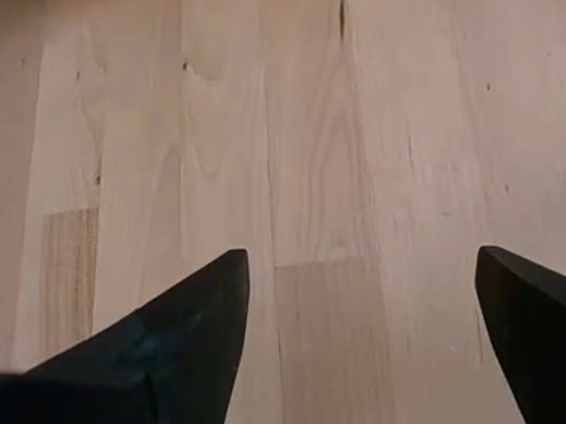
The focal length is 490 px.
What's the distance from my viewpoint to pixel (x=23, y=244)? about 27.2cm
What's the z-distance of pixel (x=2, y=293) from the camera? about 26.8cm
Say whether pixel (x=496, y=158) sits closer to the lens than pixel (x=249, y=116) does. yes
please estimate depth for pixel (x=506, y=370) about 9.2cm
